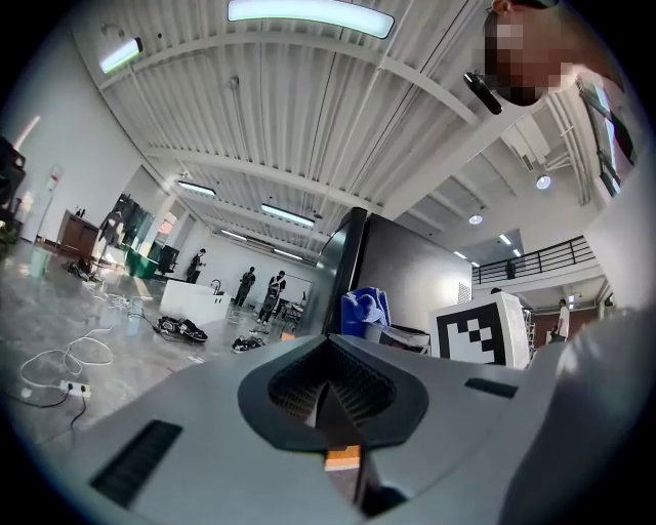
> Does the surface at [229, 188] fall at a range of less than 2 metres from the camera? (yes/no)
no
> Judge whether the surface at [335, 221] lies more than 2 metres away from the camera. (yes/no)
yes
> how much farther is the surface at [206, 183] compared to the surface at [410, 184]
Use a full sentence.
Subtracting the depth of the surface at [410, 184] from that of the surface at [206, 183] gives 1.27 metres.
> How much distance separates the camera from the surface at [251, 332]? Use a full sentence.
Looking through the camera, the surface at [251, 332] is about 2.89 metres away.
